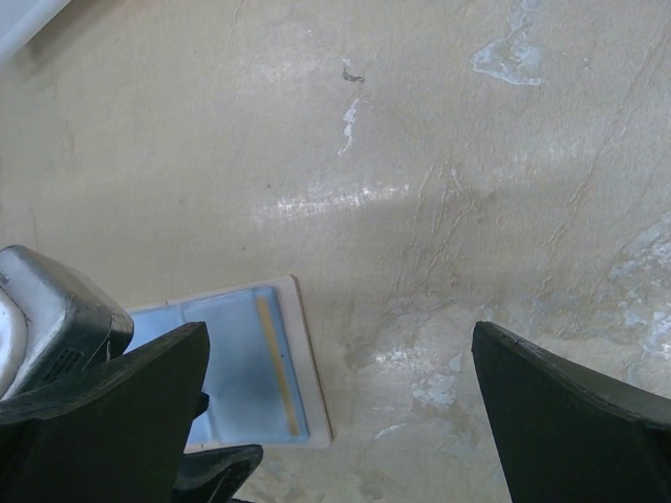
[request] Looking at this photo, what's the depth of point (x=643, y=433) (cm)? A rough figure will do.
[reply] 6cm
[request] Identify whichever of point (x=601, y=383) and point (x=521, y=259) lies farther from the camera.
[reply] point (x=521, y=259)
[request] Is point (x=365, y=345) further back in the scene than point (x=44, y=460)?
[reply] yes
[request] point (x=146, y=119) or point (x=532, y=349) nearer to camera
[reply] point (x=532, y=349)
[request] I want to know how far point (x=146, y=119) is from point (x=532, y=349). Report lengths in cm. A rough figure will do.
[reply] 28cm
